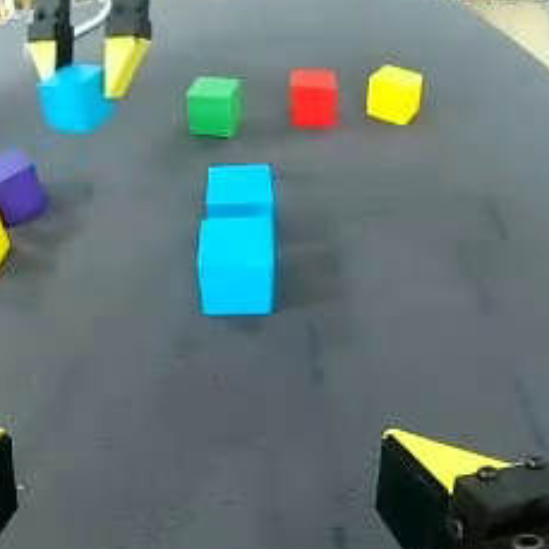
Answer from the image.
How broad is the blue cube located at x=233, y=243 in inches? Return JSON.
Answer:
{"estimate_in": 1.2}
